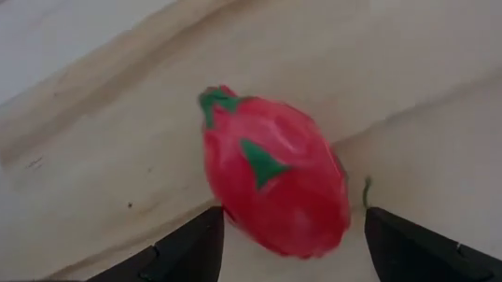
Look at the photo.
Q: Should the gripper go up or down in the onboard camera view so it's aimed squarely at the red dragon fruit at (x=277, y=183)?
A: up
